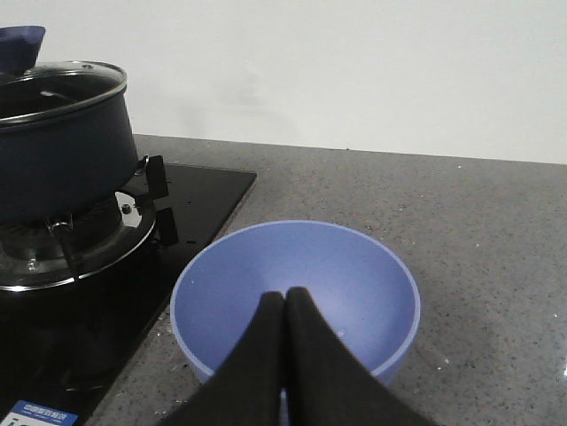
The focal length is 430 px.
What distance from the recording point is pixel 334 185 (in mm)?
527

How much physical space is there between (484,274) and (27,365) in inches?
14.29

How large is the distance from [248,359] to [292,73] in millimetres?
551

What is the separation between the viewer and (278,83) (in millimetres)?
603

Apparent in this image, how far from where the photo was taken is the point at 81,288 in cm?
37.4

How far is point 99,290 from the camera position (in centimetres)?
37.3

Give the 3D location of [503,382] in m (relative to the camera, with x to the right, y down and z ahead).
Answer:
(0.142, 0.117, 0.287)

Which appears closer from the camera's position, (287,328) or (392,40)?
(287,328)

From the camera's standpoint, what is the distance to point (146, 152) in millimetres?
630

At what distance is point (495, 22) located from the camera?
1.675 ft

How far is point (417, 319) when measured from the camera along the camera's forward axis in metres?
0.226

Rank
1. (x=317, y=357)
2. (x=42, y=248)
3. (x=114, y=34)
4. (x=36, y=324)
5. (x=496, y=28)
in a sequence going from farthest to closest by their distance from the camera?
1. (x=114, y=34)
2. (x=496, y=28)
3. (x=42, y=248)
4. (x=36, y=324)
5. (x=317, y=357)

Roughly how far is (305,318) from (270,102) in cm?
55.1

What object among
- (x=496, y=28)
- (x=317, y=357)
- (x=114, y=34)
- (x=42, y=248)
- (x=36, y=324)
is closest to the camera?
(x=317, y=357)

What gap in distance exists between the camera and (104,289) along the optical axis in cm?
37.3

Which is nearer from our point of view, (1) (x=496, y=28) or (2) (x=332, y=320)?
(2) (x=332, y=320)

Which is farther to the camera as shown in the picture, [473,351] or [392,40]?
[392,40]

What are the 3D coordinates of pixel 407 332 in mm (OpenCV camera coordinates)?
(64, 68, 229)

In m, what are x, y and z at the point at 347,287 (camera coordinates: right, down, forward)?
(0.042, 0.057, 0.299)

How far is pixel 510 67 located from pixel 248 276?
1.416 ft

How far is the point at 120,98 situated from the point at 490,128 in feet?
1.484

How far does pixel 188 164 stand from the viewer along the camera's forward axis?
1.934 ft

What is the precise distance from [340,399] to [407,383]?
25.1cm
